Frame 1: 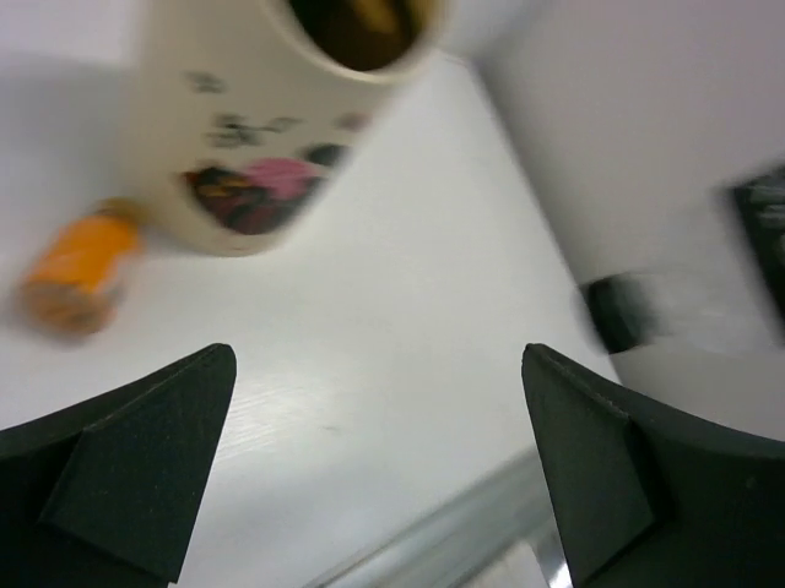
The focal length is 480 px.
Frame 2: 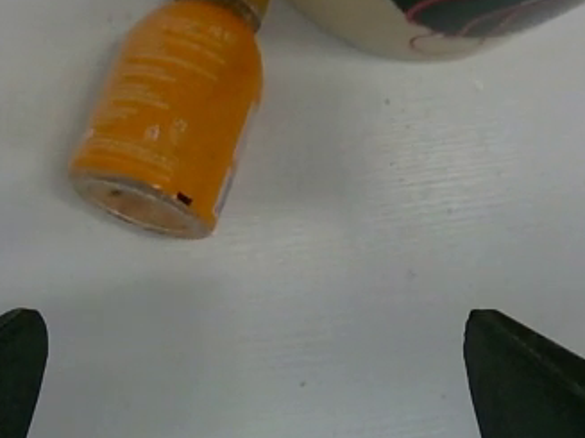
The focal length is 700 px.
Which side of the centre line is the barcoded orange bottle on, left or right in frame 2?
left
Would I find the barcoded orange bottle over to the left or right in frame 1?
left
